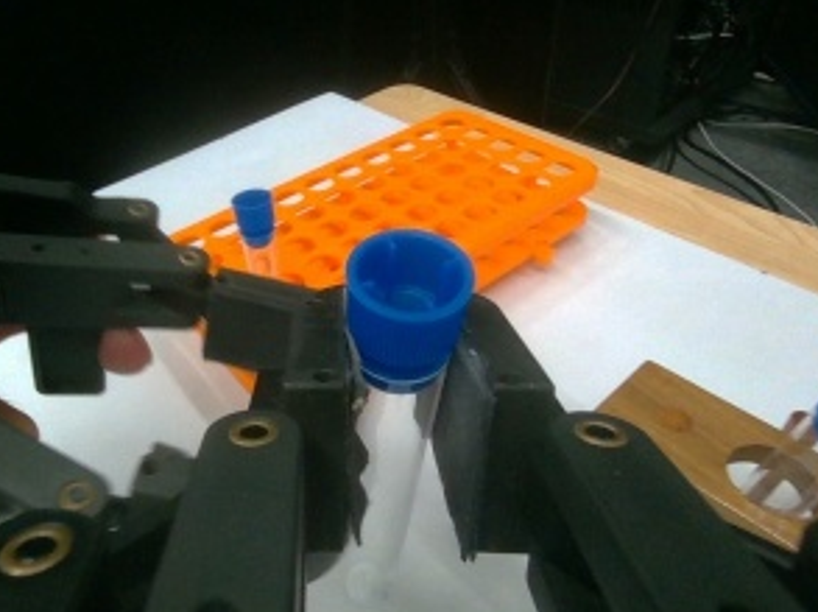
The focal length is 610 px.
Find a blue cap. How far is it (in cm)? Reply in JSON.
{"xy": [411, 278], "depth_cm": 7.6}
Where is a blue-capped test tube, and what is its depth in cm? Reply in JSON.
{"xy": [252, 202], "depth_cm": 23.5}
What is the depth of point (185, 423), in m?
0.303
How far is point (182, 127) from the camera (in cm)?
117.3
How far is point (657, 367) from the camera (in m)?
0.192
